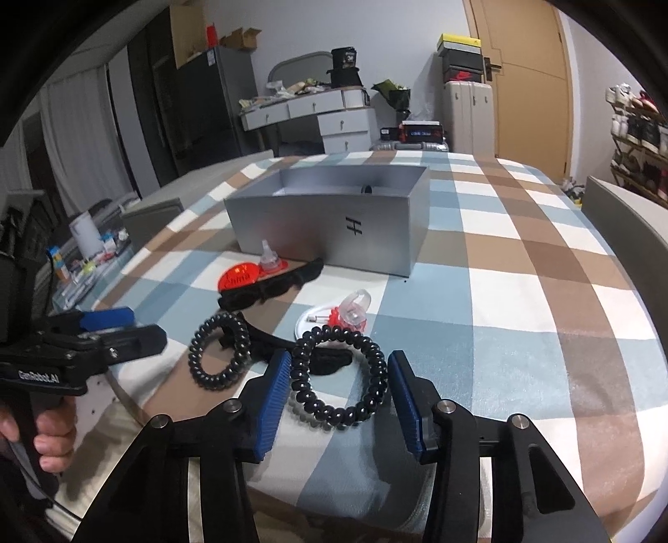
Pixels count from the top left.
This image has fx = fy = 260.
> Camera-wise, pixel (530, 398) or pixel (205, 156), which is closer? Answer in a sentence.
In the depth comparison of pixel (530, 398) and pixel (205, 156), the closer one is pixel (530, 398).
> Would you say pixel (318, 148) lies more than 100 centimeters from where the camera is? Answer yes or no.
yes
> Give me the range from the camera to pixel (303, 491). Answer in a sentence.
The camera sees pixel (303, 491) at a depth of 8.6 centimeters.
